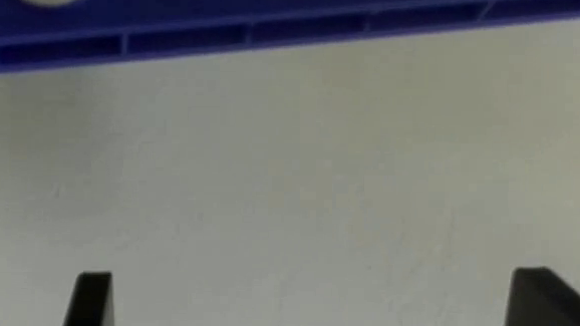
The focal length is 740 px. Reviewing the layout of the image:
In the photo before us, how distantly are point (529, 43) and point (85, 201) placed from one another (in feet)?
1.007

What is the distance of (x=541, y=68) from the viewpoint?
1.652 ft

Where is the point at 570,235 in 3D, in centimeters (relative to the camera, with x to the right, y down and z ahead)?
(15.9, 4.3, 45.5)

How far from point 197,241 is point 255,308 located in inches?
1.81

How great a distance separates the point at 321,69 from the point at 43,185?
18.1 cm

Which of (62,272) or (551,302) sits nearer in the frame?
(551,302)

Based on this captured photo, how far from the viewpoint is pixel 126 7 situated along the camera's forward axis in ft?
0.650

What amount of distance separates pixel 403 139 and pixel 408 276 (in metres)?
0.084

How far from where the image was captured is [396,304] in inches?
15.81

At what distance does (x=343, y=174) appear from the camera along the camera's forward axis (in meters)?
0.427

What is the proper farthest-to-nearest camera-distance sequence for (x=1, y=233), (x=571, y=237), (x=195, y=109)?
(x=571, y=237), (x=195, y=109), (x=1, y=233)

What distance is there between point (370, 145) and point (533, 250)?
4.28 inches

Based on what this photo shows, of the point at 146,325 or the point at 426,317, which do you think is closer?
the point at 146,325

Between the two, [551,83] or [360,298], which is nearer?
[360,298]

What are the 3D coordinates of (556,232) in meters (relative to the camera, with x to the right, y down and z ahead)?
(0.151, 0.041, 0.453)

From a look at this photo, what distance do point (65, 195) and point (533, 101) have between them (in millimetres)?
295

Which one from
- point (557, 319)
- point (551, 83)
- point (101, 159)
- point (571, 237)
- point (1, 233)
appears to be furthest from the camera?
point (551, 83)

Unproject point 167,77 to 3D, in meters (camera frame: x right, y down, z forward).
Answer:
(-0.071, -0.049, 0.419)

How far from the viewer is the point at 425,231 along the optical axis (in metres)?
0.427

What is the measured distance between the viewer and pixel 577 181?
474 mm

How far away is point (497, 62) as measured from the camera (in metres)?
0.495

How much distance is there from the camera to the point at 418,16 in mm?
227

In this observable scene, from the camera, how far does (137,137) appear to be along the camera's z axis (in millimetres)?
397
